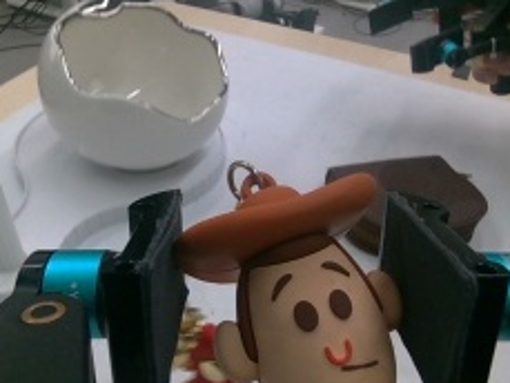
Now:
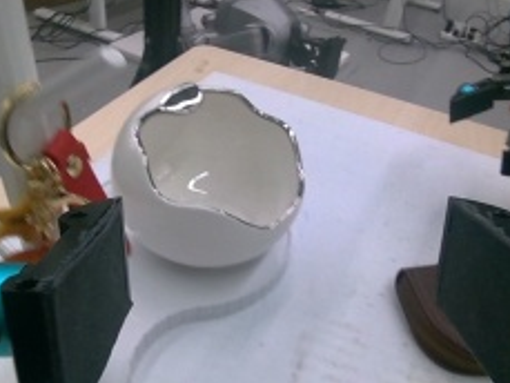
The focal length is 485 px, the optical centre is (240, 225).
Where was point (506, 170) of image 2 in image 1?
[416, 67]
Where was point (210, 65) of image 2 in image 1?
hidden
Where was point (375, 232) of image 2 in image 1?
[310, 145]
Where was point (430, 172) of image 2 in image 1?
[370, 96]
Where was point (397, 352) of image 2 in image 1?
hidden
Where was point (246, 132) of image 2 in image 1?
[174, 47]
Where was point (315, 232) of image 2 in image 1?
[251, 147]
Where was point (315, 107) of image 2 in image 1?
[261, 46]
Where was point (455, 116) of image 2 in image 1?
[379, 28]
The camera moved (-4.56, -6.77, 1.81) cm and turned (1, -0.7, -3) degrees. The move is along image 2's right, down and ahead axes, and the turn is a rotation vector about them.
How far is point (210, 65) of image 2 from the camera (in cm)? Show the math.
Same point in image 1: hidden, so can't triangulate
Depth by eye ≈ 67.4 cm
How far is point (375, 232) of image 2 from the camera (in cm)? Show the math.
Same point in image 1: (310, 145)
Lens distortion: small
Without the rotation = (310, 145) rotated by (-1, 0.7, 3) degrees = (320, 157)
Disparity in y = 157 − 232 = -75 px
Pixels from centre = 157 − 225 = -68 px
Depth = (focal length × move down − pixels from centre × move ahead) / disparity = (485 × (-6.77) − (-68) × 1.81) / (-75) = (-3283.45 − (-123.08)) / (-75) = -3160.37 / (-75) = 42.1 cm
